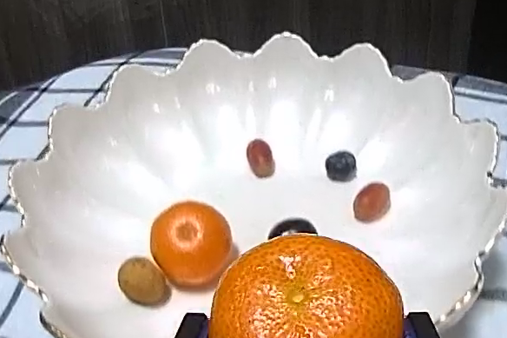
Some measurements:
**right or left: where does the large orange located at (305, 314) have to go to get to the tangerine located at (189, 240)?**
Left.

**From this view, does the tangerine appear wider than 60 mm?**
Nope.

**Which side of the white scalloped plate located at (165, 137) is the large orange located at (305, 314) on in the image, left or right?**
Right.

**Toward the large orange located at (305, 314) in the image: is the white scalloped plate located at (165, 137) moved up or down?**
Down.

**The white scalloped plate located at (165, 137) is staying where it is; to get the large orange located at (305, 314) there, must it go farther from the camera or closer to it?**
Farther.

